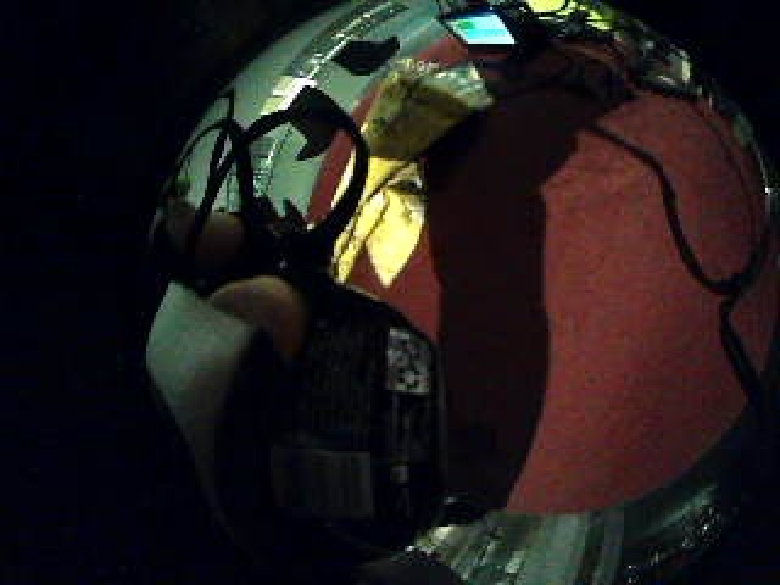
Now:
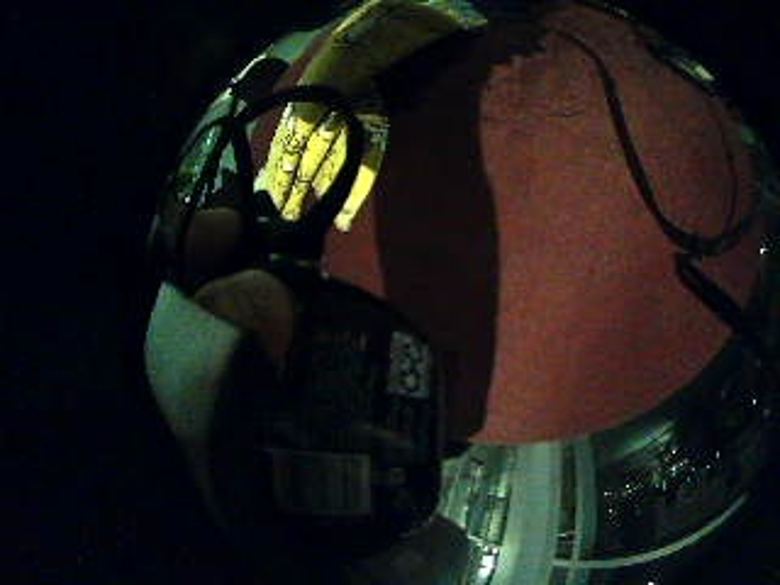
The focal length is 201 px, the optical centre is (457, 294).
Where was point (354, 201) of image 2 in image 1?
[397, 260]
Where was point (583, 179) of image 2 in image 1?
[583, 239]
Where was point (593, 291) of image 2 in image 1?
[603, 347]
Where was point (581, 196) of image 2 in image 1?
[583, 256]
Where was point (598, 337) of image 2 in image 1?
[613, 395]
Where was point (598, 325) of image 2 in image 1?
[612, 382]
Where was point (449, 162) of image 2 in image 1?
[472, 235]
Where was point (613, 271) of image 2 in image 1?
[621, 325]
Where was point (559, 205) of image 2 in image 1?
[563, 267]
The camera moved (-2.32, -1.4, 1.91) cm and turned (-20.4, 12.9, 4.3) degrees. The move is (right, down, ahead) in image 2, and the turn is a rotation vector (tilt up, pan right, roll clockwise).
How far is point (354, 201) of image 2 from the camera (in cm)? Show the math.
In image 1: (397, 260)
Lens distortion: too large to triangulate
Estimated depth ≈ 14.5 cm
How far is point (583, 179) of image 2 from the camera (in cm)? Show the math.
In image 1: (583, 239)
Lens distortion: too large to triangulate
Estimated depth ≈ 10.1 cm
